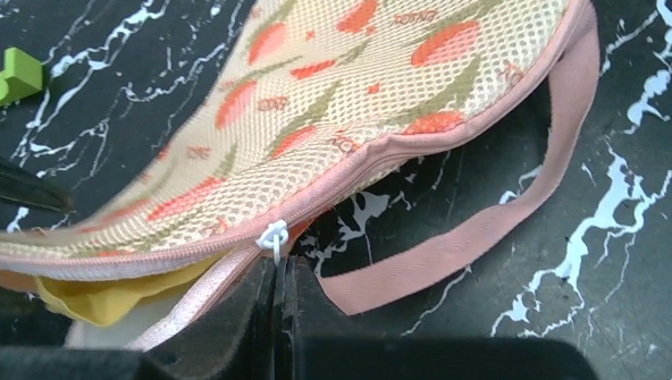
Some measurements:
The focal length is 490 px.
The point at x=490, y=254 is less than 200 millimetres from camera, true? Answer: Nope
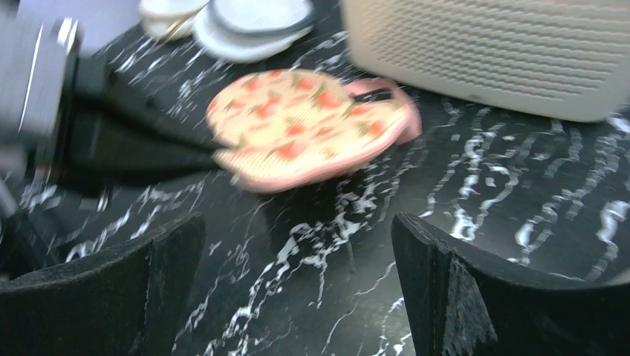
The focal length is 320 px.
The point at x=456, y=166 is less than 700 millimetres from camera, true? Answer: Yep
